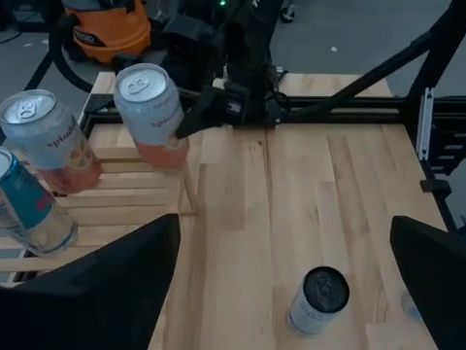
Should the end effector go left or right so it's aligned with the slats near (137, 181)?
left
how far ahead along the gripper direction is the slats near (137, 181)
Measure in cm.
30.1 cm
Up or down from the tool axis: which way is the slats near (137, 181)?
down
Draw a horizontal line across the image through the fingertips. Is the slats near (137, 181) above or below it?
above
